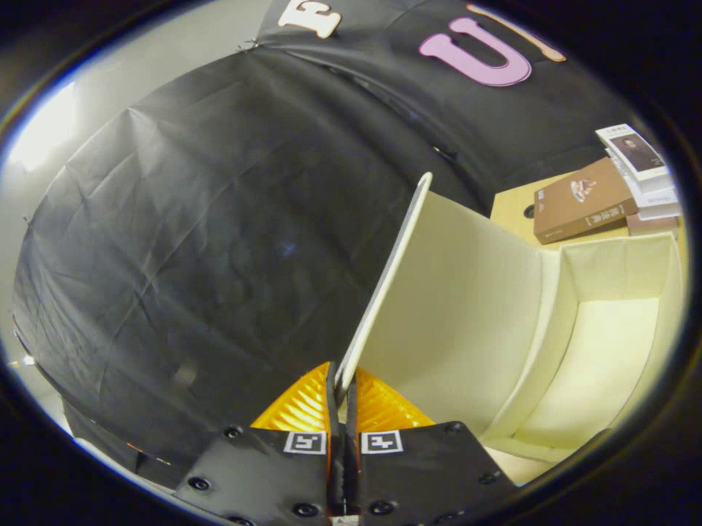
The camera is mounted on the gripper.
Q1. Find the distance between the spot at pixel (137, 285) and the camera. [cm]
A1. 42.1 cm

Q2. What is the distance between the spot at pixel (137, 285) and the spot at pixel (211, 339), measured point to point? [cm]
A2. 26.0 cm

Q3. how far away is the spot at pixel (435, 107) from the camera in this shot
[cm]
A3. 66.7 cm

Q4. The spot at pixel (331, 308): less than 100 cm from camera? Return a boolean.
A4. True

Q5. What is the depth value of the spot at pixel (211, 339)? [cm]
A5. 47.5 cm

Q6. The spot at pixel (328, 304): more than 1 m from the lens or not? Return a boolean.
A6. False

